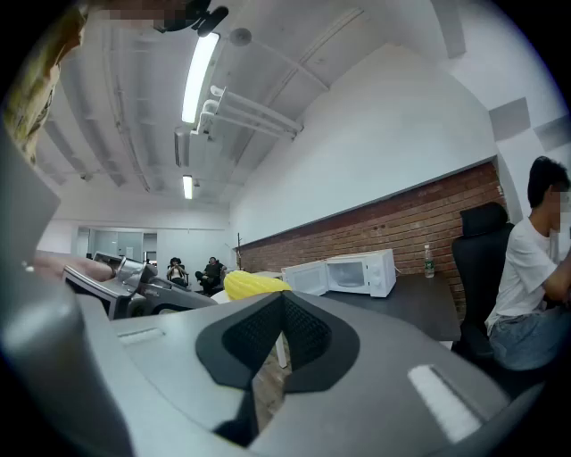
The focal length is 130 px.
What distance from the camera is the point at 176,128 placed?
1346mm

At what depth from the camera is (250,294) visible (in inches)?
7.58

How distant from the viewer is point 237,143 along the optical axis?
7.629 ft

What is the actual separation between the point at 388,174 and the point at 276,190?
167.5 cm

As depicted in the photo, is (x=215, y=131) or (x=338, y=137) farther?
(x=215, y=131)

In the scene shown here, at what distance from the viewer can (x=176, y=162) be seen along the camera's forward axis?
1.877 m

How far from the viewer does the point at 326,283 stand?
946 millimetres

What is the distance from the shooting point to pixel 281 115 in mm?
1503

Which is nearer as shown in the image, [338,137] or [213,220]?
[338,137]

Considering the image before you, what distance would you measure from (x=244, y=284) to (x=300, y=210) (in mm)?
1591

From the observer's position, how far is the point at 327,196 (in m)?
1.403

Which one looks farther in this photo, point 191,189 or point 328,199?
point 191,189

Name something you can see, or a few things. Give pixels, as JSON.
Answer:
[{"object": "seated person", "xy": [526, 276]}]

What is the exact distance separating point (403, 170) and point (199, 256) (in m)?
5.085

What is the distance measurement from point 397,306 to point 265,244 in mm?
2489

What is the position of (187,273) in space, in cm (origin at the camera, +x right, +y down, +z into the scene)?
(-286.7, 139.7, 329.4)

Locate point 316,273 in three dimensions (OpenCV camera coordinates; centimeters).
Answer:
(21.2, 34.3, 92.1)

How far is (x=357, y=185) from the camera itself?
1.133 meters
